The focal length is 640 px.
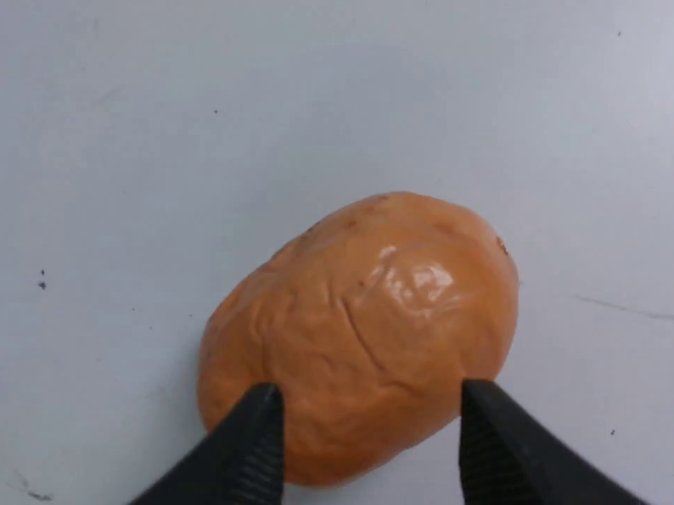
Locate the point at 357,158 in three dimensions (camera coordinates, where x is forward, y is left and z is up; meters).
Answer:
(0.215, -0.007, 0.032)

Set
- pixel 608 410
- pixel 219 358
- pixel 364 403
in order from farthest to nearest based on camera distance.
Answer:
pixel 608 410 → pixel 219 358 → pixel 364 403

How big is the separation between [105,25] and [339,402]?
169 millimetres

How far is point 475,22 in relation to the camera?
0.692ft

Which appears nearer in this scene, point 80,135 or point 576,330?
point 576,330

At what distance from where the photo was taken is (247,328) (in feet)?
0.506

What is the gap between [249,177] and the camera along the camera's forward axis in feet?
0.723

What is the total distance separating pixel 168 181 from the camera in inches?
8.85

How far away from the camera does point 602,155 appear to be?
0.663 ft

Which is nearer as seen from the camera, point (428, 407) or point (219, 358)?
point (428, 407)

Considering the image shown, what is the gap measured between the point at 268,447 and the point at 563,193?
140 mm

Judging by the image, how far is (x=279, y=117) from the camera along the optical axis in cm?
22.0

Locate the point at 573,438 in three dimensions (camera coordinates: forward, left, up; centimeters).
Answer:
(19.9, -7.4, -5.8)

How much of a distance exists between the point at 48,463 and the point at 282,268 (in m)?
0.135

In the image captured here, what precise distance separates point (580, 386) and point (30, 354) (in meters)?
0.189

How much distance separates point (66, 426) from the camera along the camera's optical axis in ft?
0.742

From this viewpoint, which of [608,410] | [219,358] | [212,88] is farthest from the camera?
[212,88]

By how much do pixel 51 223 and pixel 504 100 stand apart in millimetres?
163

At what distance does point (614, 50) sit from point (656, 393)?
4.27 inches

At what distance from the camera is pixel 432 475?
0.673 feet

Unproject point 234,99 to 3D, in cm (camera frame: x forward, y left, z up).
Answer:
(22.3, 3.6, 5.3)

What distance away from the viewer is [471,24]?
0.211 meters

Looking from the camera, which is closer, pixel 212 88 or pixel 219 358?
pixel 219 358
